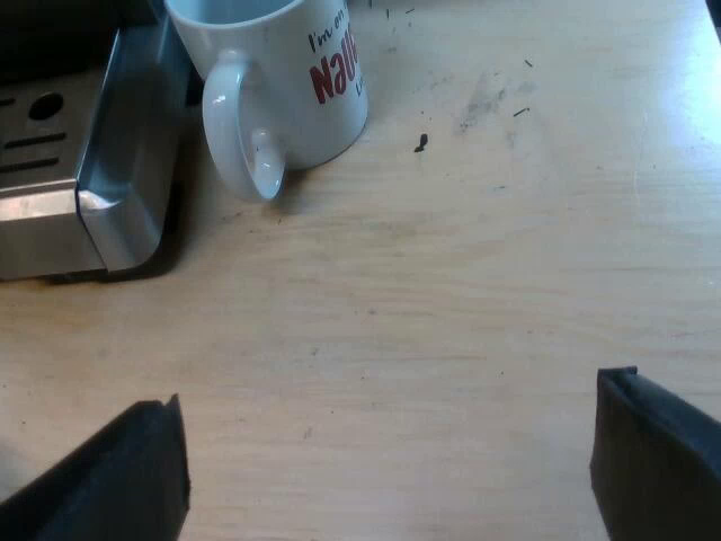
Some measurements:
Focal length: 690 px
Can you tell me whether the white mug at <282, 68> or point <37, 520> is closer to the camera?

point <37, 520>

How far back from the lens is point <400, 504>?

about 27.4 cm

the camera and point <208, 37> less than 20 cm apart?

nope

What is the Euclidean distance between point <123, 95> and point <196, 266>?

about 9.3 cm

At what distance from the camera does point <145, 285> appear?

about 35.5 cm

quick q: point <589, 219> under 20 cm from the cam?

nope

